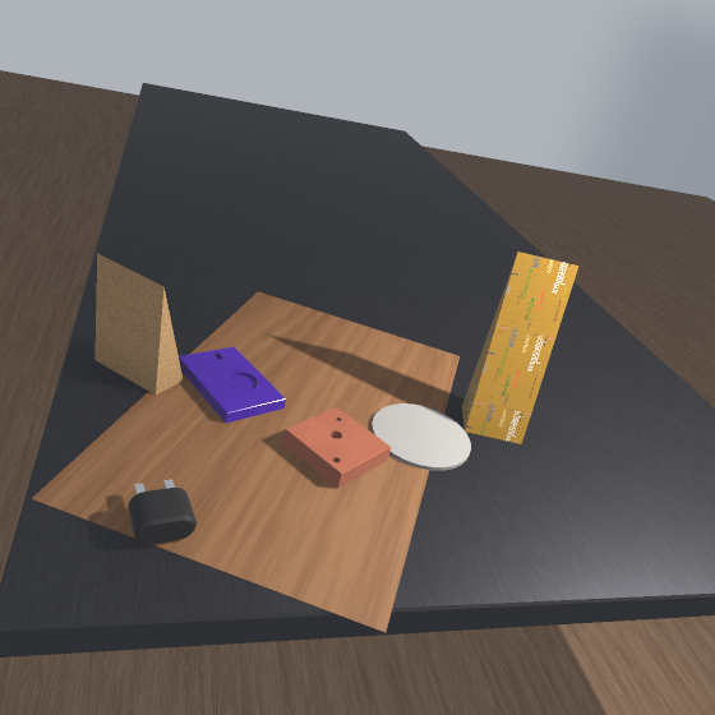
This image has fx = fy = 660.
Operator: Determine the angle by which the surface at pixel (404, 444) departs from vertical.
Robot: 90°.
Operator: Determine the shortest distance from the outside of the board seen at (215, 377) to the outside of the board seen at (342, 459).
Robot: 0.04 m.
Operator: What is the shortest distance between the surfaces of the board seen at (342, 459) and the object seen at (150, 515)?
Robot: 0.12 m.
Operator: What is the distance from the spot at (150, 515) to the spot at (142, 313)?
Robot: 0.20 m.
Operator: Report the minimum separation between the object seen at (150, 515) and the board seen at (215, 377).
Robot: 0.10 m.
